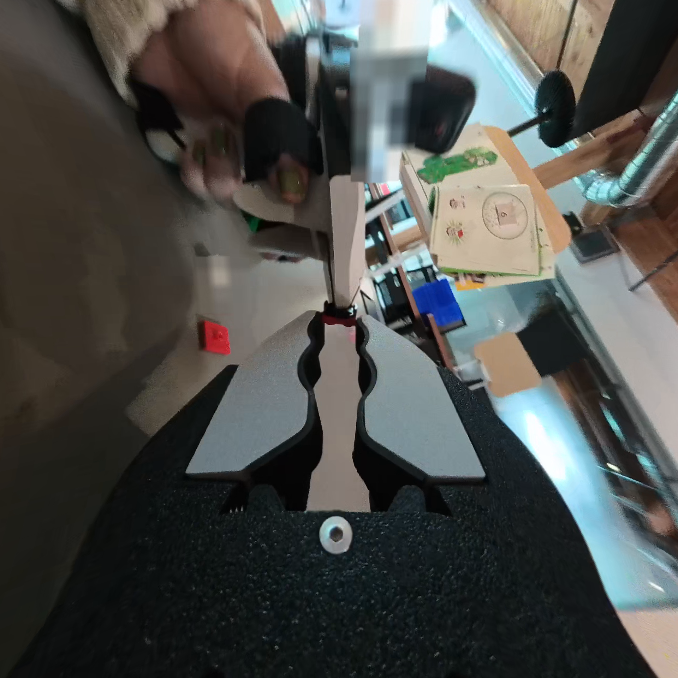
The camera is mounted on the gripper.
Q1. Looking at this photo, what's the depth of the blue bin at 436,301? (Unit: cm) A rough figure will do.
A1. 188cm or so.

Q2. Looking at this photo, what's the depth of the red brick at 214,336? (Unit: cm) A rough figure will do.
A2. 15cm or so.

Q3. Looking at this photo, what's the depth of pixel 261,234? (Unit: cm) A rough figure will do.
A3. 17cm or so.

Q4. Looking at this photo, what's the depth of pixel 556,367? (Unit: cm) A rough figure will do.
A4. 138cm or so.

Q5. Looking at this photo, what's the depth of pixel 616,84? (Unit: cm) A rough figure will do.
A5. 211cm or so.

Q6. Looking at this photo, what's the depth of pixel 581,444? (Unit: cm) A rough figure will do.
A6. 310cm or so.

